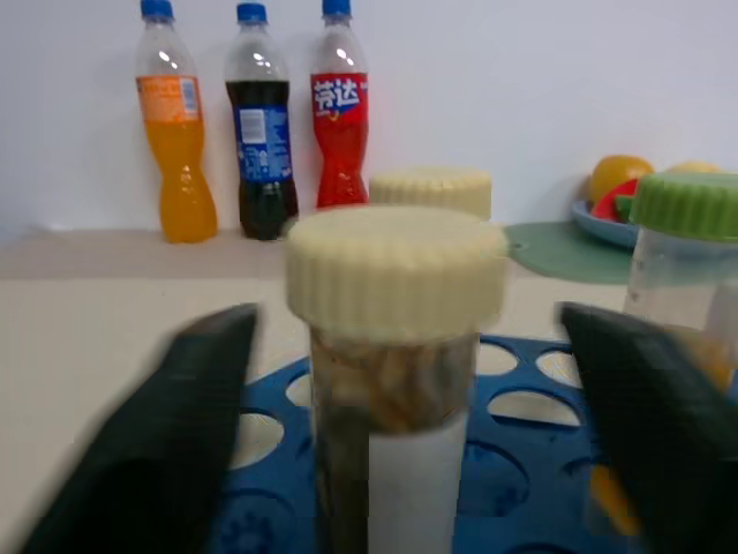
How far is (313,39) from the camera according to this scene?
50.2 centimetres

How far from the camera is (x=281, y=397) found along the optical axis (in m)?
0.16

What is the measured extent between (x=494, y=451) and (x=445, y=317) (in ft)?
0.30

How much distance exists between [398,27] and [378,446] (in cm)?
52.0

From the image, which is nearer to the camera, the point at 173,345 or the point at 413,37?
the point at 173,345

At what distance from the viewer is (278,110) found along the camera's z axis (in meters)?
0.49

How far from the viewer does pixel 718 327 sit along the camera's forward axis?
0.378 feet

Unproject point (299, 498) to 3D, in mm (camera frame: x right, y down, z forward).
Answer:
(-18, 56, 117)

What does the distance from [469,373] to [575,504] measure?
66 millimetres

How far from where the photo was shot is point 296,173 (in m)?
0.55

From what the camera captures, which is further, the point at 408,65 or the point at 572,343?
the point at 408,65

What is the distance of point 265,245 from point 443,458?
45.8 cm

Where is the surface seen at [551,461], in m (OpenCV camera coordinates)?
(0.051, 0.052, 0.129)

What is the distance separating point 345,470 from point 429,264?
0.04 metres

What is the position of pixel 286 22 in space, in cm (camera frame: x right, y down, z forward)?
(-9.0, -27.7, 49.5)

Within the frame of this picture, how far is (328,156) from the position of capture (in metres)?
0.52

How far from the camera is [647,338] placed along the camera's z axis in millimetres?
75

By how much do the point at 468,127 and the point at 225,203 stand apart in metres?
0.31

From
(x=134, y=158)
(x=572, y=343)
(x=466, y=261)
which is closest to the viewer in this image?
(x=466, y=261)

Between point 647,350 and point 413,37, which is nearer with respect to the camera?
point 647,350

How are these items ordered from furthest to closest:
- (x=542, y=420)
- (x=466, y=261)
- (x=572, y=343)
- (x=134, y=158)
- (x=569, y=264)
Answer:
(x=134, y=158)
(x=569, y=264)
(x=542, y=420)
(x=572, y=343)
(x=466, y=261)

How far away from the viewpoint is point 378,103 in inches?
20.75

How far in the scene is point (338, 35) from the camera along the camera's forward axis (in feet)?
1.58
